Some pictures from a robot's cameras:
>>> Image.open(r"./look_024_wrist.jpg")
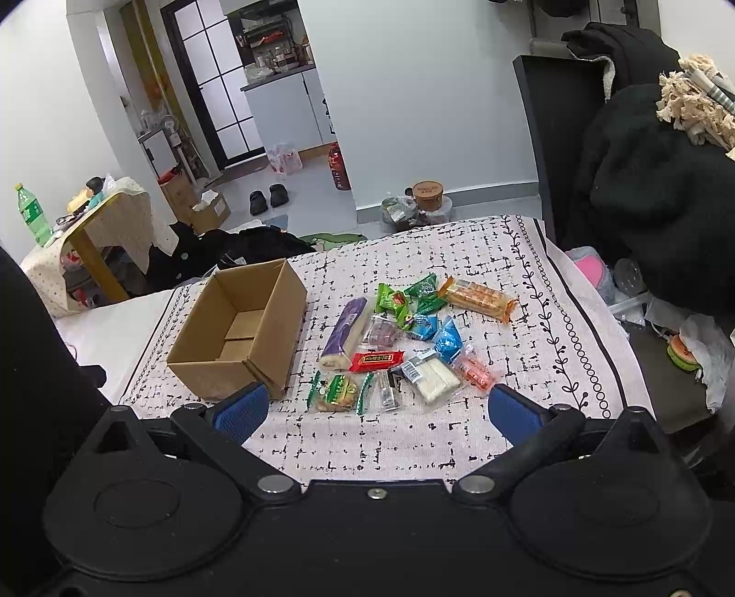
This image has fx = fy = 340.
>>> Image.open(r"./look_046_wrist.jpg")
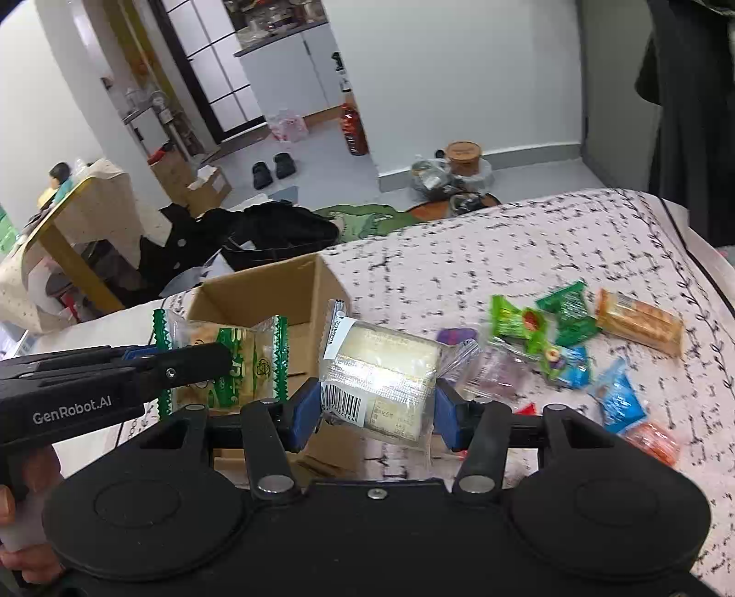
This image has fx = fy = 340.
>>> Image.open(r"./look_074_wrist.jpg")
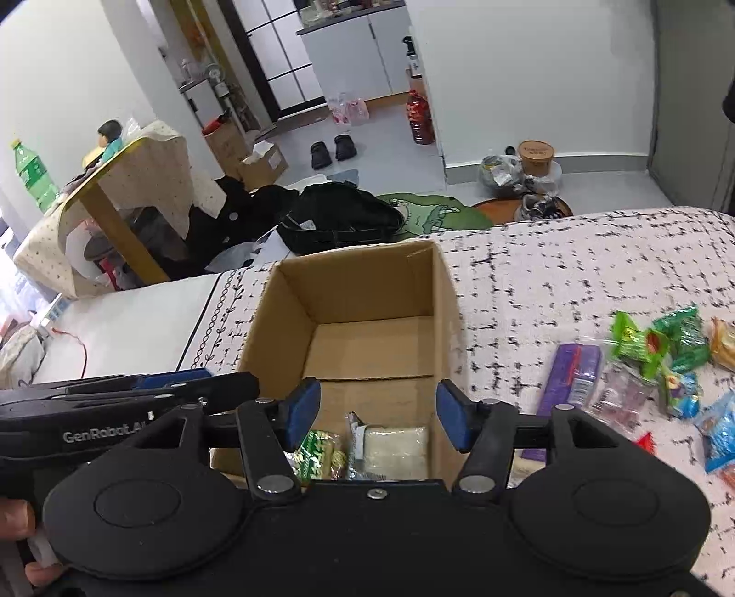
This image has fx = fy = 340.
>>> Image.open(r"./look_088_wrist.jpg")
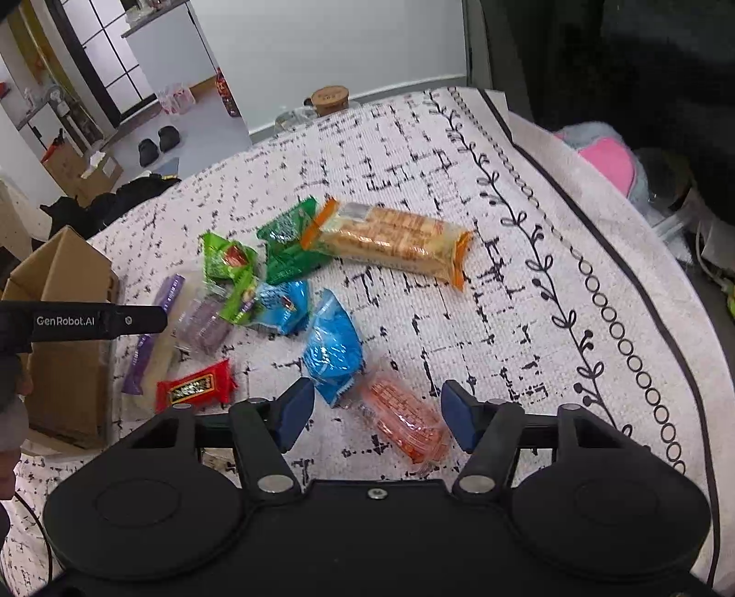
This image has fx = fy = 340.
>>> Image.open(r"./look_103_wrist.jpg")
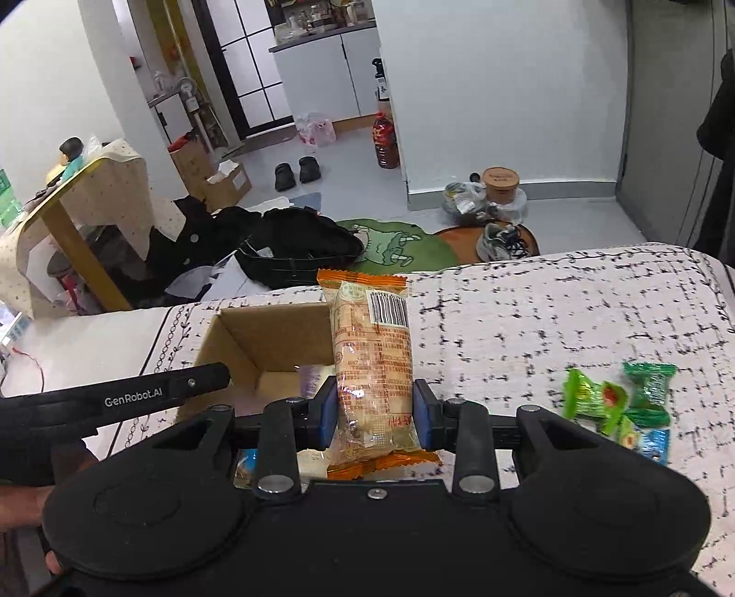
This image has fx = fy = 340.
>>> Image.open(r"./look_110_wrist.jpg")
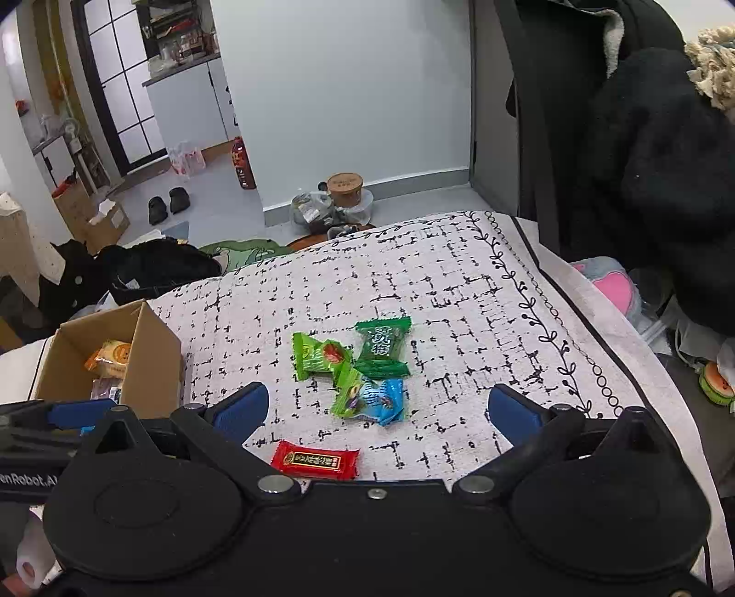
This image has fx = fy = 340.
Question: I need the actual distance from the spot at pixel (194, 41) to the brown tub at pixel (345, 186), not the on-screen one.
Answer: Somewhere around 1.870 m.

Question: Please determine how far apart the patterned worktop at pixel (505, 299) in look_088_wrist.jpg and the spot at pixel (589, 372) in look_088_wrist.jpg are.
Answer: Straight line: 0.067 m.

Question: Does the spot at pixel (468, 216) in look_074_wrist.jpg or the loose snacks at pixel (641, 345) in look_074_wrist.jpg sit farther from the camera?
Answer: The spot at pixel (468, 216) in look_074_wrist.jpg is deeper.

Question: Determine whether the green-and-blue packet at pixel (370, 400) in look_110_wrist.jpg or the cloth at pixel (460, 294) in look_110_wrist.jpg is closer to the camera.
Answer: Closer: the green-and-blue packet

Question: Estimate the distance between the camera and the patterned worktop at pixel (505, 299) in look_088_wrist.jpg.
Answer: Its depth is about 0.196 m.

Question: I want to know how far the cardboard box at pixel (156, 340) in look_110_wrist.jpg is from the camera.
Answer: Estimated at 0.294 m.

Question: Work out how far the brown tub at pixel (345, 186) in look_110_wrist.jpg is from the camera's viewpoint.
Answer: It's roughly 1.211 m from the lens.

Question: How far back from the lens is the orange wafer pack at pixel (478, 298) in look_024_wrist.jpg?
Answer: The camera is 0.448 m from the orange wafer pack at pixel (478, 298) in look_024_wrist.jpg.

